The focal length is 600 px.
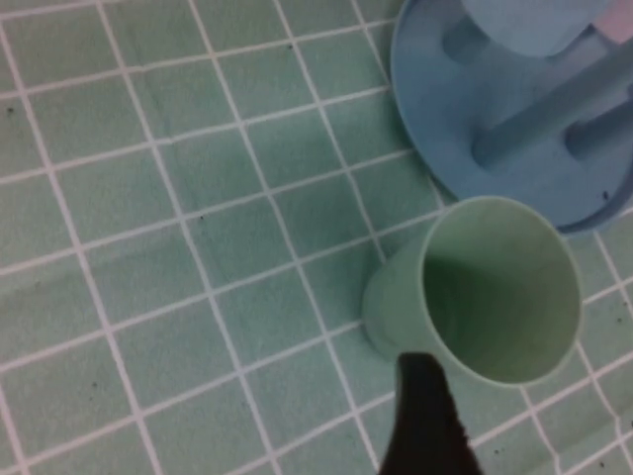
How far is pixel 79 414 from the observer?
0.263 metres

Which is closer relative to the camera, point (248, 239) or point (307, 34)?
point (248, 239)

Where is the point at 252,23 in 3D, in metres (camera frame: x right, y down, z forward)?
(-0.038, -0.127, 0.351)

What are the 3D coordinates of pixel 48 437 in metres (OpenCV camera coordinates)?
(-0.114, 0.083, 0.257)

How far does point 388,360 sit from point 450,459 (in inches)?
9.26

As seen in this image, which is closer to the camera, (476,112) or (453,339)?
(453,339)

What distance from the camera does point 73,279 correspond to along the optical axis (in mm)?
278

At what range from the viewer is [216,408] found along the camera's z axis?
28.2 centimetres

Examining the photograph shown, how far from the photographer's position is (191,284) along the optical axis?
0.967ft

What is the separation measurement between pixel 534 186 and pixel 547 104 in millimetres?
76

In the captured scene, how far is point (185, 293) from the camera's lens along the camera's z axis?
0.292 meters

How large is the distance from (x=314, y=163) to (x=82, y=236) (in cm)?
12.6

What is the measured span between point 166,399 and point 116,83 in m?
0.162

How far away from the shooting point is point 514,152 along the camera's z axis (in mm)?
340

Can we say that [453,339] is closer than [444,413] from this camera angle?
No

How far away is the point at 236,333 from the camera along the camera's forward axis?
11.61 inches

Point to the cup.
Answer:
(475, 287)

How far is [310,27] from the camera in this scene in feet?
1.185
